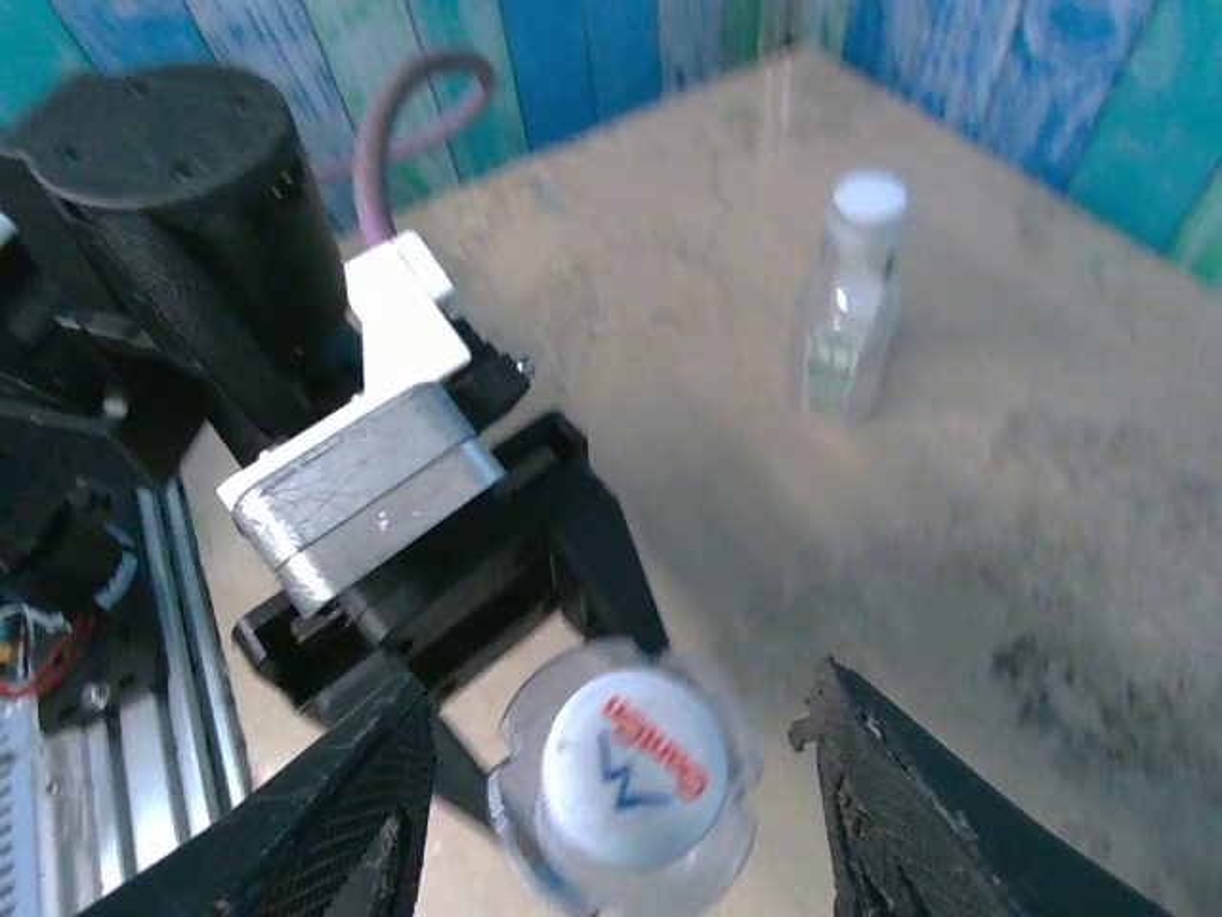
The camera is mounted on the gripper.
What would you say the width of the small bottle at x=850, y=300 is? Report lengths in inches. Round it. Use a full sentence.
To fit around the small bottle at x=850, y=300, the fingers should spread 2 inches.
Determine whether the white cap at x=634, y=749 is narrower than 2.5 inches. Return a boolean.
true
